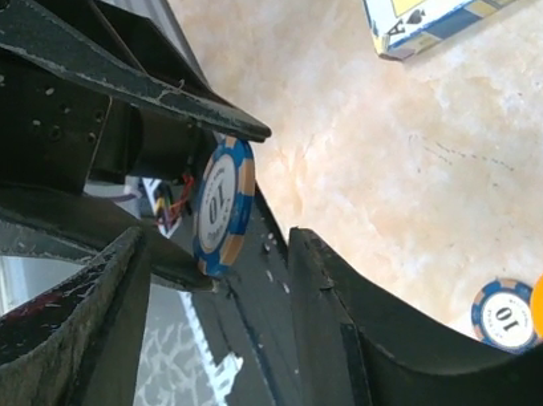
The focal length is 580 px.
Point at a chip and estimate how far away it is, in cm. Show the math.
Position in the image: (226, 199)
Opposite edges: (207, 273), (240, 141)
Span in the image = √((240 − 207)² + (273 − 141)²) = 136 px
Actual span ≈ 3.7 cm
Depth = focal length × actual span / span in the image = 580 × 3.7 / 136 = 15.8 cm
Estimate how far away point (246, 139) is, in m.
0.16
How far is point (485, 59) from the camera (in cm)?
31.7
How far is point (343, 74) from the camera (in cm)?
40.0
